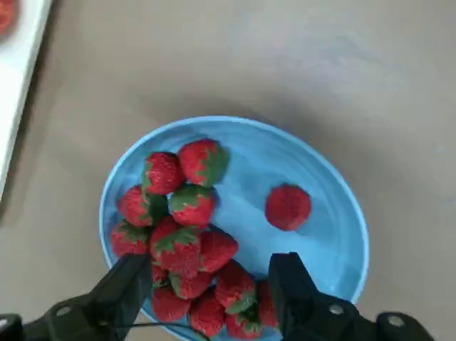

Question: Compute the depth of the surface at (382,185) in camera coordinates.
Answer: 19.0 cm

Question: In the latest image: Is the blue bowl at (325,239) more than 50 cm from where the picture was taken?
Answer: no

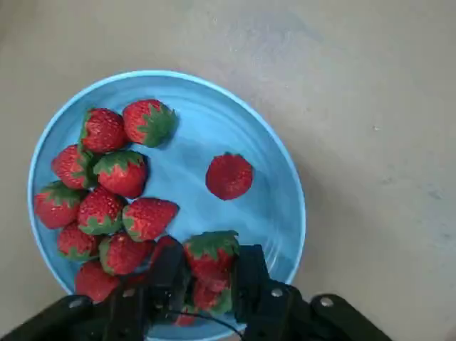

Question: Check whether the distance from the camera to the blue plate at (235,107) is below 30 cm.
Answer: yes

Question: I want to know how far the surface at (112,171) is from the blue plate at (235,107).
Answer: 8.8 cm

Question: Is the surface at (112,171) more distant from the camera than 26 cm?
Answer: no

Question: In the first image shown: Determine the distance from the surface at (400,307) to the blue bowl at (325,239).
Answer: 8.8 cm

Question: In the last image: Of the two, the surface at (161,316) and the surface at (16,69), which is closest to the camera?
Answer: the surface at (161,316)

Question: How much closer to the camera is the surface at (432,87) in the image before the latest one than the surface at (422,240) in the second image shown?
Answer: 2.8 cm

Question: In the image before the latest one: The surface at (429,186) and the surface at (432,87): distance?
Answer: 6.5 cm

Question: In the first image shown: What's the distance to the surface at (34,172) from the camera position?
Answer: 24.4 cm

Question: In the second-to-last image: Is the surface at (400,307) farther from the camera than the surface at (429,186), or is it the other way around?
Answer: the surface at (400,307)

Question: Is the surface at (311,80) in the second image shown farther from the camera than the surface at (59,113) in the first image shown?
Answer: no

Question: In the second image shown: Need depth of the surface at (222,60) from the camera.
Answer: 18.8 cm

